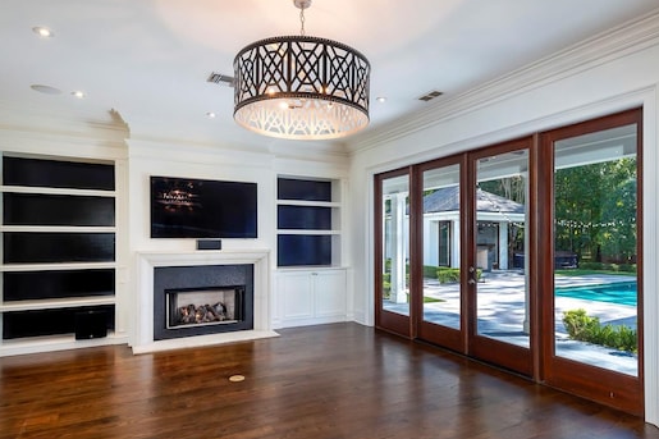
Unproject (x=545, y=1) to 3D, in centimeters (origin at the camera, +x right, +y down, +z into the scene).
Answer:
(147, -147, 288)

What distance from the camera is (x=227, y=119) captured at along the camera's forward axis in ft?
18.4

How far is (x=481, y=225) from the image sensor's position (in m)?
4.69

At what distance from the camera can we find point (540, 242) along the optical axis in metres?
4.00

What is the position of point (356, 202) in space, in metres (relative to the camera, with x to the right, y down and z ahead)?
(0.45, -0.26, 6.88)

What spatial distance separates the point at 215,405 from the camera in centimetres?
343

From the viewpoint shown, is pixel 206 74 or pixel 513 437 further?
pixel 206 74

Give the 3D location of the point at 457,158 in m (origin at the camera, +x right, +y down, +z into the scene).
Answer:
(1.53, -0.73, 5.00)

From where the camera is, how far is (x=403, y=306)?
19.5ft

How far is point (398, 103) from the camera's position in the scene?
4890mm

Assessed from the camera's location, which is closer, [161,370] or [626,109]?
[626,109]

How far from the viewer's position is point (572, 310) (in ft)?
12.3

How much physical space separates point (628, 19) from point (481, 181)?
1.95 meters

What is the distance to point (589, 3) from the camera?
2892 mm

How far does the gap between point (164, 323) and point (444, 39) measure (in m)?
4.77

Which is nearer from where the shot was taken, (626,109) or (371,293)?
(626,109)

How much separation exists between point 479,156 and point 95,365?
4.84 meters

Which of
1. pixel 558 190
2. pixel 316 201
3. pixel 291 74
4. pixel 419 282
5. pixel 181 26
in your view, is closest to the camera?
pixel 291 74

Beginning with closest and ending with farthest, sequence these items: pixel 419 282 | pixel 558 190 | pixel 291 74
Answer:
1. pixel 291 74
2. pixel 558 190
3. pixel 419 282

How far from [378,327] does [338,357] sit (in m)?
1.71

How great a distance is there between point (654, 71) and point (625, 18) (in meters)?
0.44

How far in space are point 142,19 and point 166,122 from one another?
265 cm

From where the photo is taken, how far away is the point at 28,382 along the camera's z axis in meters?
4.03
